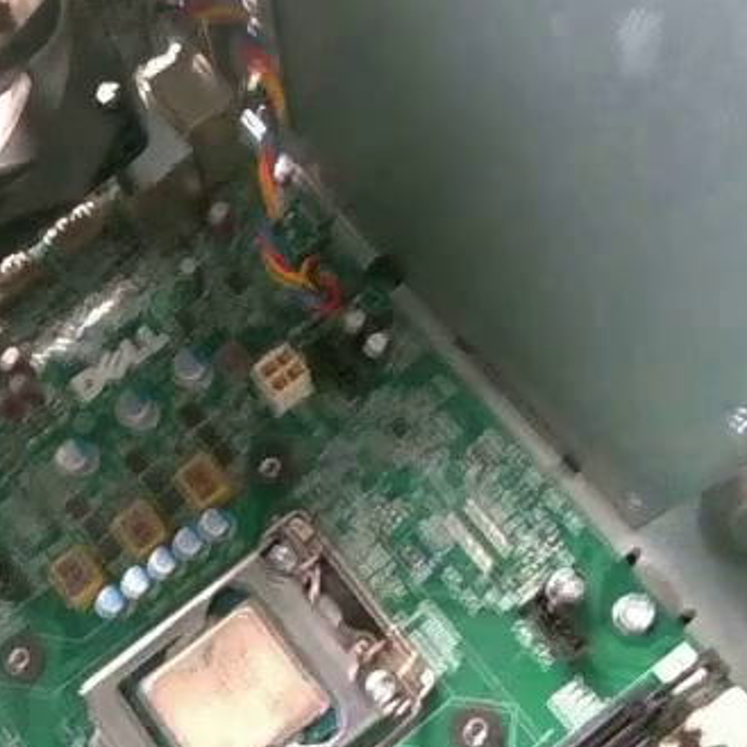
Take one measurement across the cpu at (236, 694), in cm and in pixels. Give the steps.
Actual size ≈ 3.4 cm
Edges: (171, 743), (293, 652)
Apparent size = √((293 - 171)² + (743 - 652)²) = 152 px
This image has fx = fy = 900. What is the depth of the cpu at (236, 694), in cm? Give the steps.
Depth = focal length × actual size / apparent size = 900 × 3.4 / 152 = 20.1 cm
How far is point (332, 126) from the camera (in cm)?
20.6
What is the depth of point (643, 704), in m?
0.184
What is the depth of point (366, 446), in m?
0.215
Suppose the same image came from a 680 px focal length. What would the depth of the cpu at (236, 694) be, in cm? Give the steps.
Depth = focal length × actual size / apparent size = 680 × 3.4 / 152 = 15.2 cm
